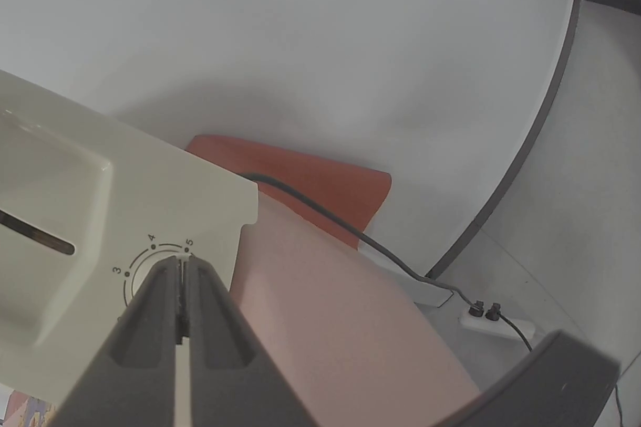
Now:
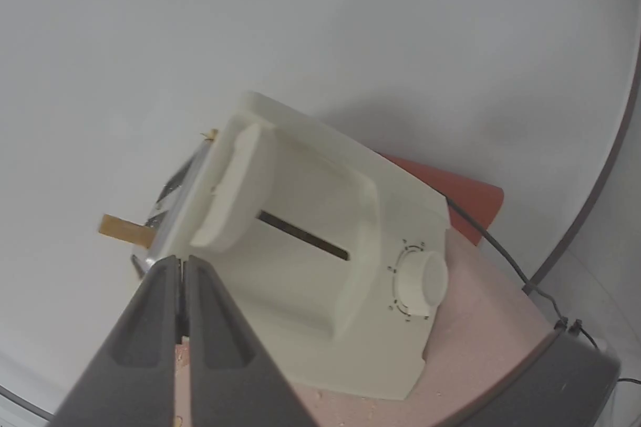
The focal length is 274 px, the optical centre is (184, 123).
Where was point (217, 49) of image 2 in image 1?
[42, 32]
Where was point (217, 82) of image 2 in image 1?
[45, 67]
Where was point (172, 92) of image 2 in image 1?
hidden
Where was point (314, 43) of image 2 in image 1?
[144, 21]
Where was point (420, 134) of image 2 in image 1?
[281, 119]
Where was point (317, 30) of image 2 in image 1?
[147, 6]
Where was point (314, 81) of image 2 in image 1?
[149, 63]
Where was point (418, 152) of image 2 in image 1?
[281, 138]
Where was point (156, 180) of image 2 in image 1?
hidden
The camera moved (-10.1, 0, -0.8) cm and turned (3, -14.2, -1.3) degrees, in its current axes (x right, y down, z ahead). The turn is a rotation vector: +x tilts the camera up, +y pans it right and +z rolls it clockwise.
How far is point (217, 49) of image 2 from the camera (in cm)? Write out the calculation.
Same point in image 1: (42, 32)
Lens distortion: too large to triangulate
Estimated depth ≈ 26.5 cm
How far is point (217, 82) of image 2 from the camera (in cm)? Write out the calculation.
Same point in image 1: (45, 67)
Lens distortion: too large to triangulate
Estimated depth ≈ 27.7 cm
